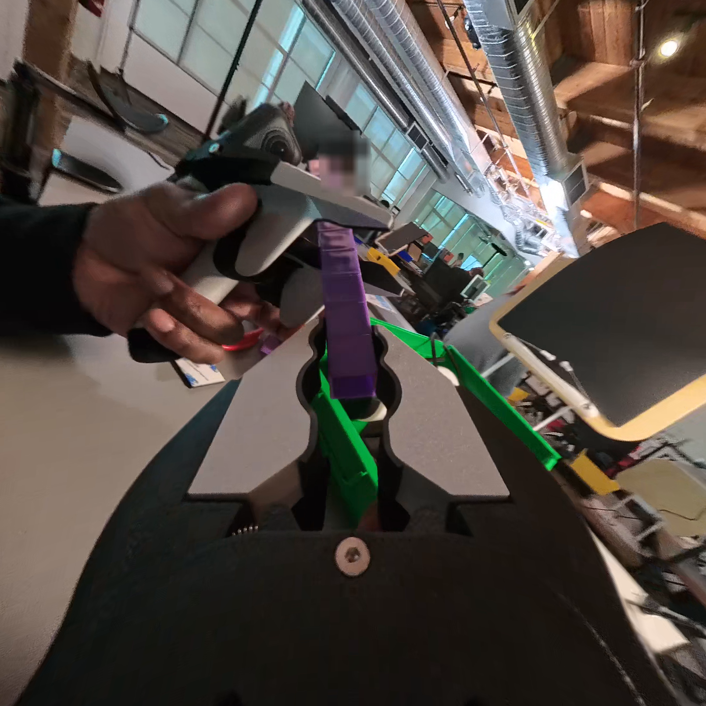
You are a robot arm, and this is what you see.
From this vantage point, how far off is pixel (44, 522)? approx. 13.7 centimeters
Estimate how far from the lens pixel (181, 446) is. approx. 7.4 centimeters
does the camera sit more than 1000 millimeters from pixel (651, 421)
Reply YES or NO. NO
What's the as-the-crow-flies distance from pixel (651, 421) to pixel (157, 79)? approx. 659.6 centimeters
